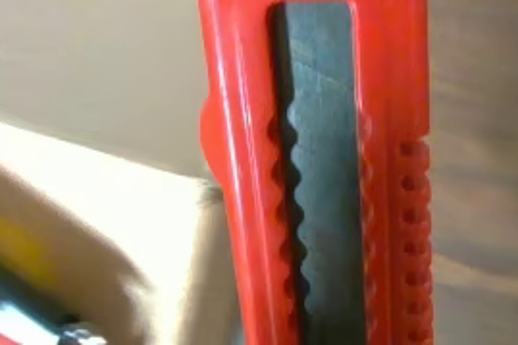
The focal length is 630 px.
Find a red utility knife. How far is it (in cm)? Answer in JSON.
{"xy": [316, 203], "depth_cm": 7.4}
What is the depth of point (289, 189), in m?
0.07
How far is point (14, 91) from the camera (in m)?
0.16
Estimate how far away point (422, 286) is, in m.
0.07
